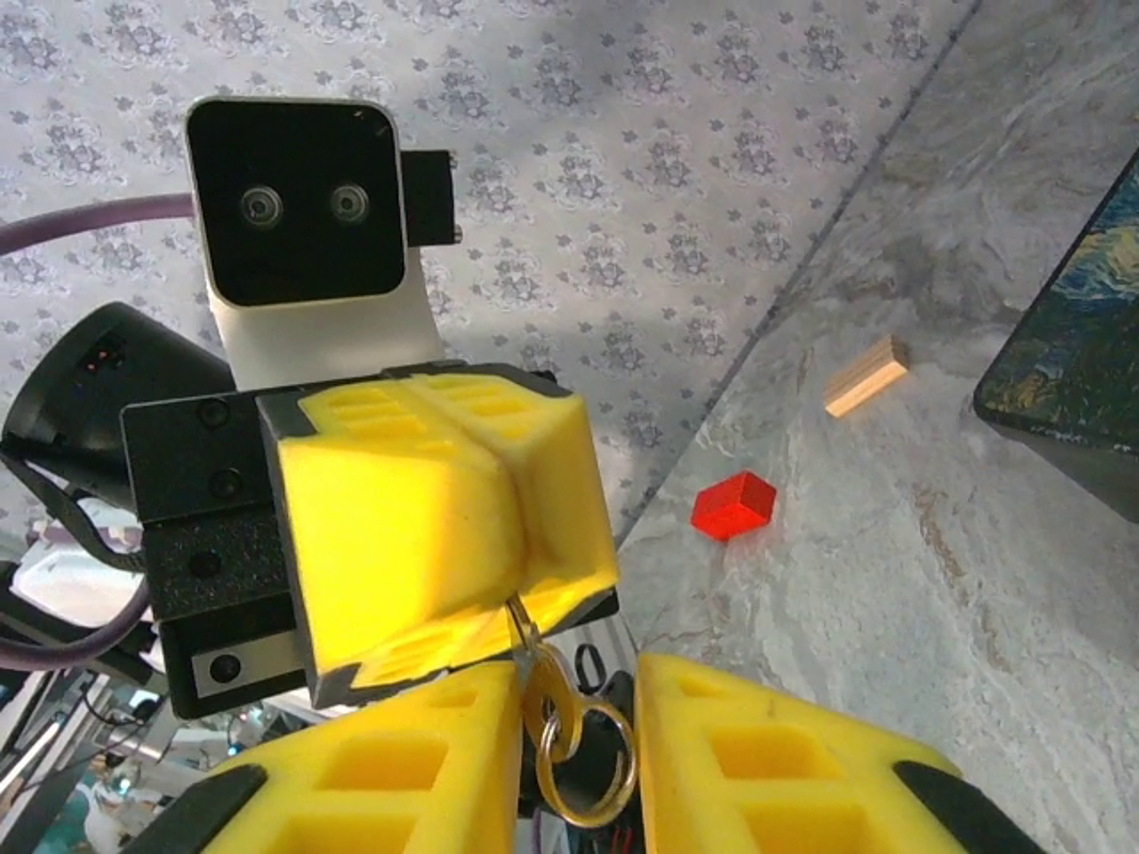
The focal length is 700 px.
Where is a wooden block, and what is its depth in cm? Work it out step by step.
Location: (867, 374)
Opposite edges: (824, 402), (904, 349)
Size in pixels = √((904 − 824)² + (402 − 349)²) = 96 px
True size ≈ 6.2 cm
Distance from the camera = focal length × true size / size in pixels = 700 × 6.2 / 96 = 45.2 cm
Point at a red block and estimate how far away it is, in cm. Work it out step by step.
Location: (734, 507)
Opposite edges: (693, 525), (775, 488)
Size in pixels = √((775 − 693)² + (525 − 488)²) = 90 px
True size ≈ 6.7 cm
Distance from the camera = focal length × true size / size in pixels = 700 × 6.7 / 90 = 52.1 cm
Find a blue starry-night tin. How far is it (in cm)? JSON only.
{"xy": [1068, 374], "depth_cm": 23.1}
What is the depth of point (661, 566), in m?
0.61
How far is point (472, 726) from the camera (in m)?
0.07
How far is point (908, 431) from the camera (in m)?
0.42
